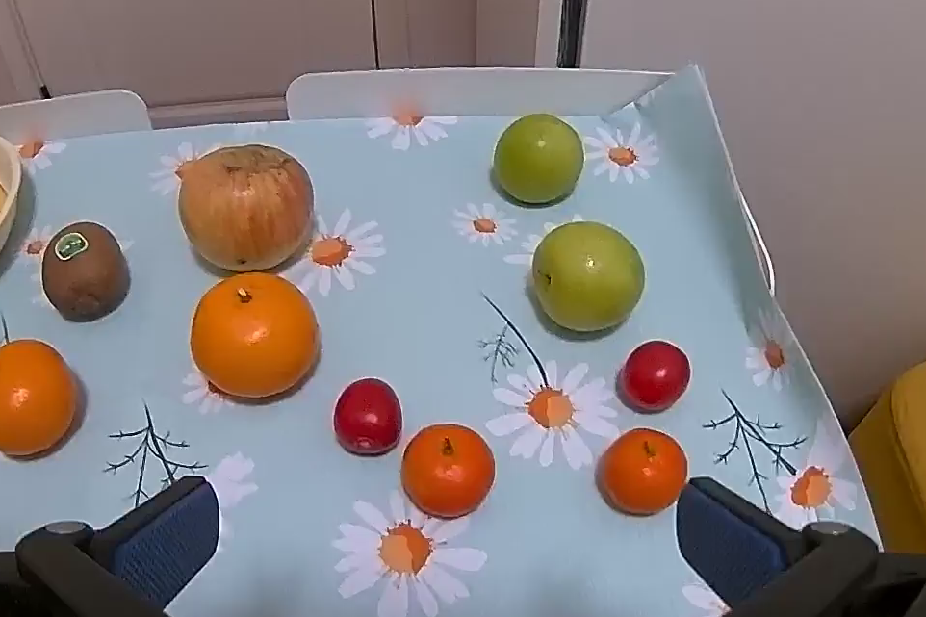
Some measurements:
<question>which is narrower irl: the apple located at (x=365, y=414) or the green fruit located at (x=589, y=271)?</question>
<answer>The apple.</answer>
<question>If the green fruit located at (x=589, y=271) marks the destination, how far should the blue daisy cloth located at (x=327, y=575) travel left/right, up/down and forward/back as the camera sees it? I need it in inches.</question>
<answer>4.7 in right, 5.2 in up and 2.0 in forward.</answer>
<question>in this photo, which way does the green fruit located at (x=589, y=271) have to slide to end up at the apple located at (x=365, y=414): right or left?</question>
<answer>Left.</answer>
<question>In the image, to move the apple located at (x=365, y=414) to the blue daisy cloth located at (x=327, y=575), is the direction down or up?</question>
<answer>Down.</answer>
